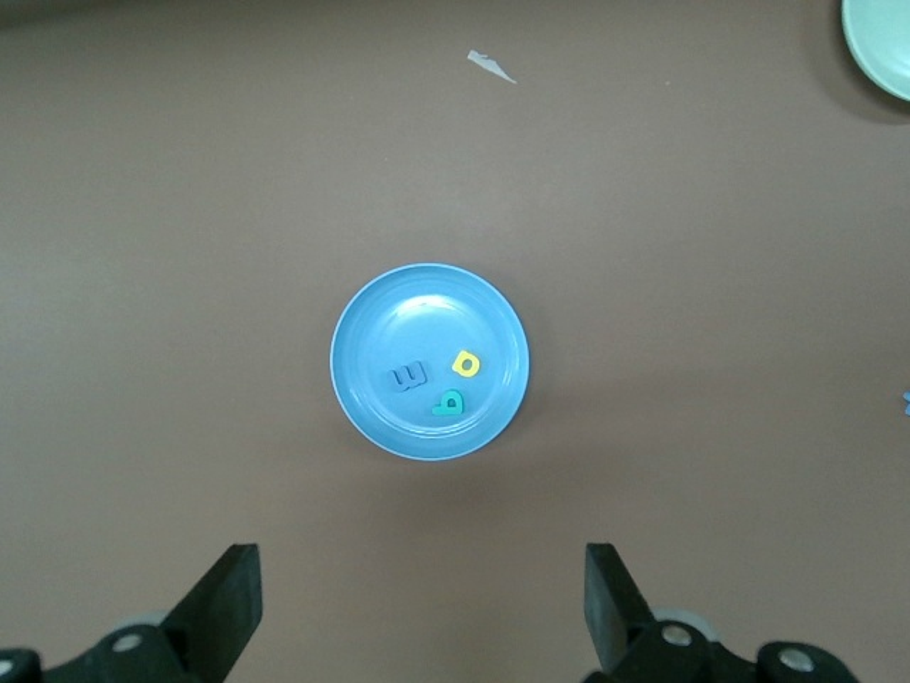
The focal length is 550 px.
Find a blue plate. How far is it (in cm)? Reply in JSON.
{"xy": [431, 362], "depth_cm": 56.5}
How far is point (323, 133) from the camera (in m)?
0.551
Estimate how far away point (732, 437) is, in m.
0.567
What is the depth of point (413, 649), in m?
0.604
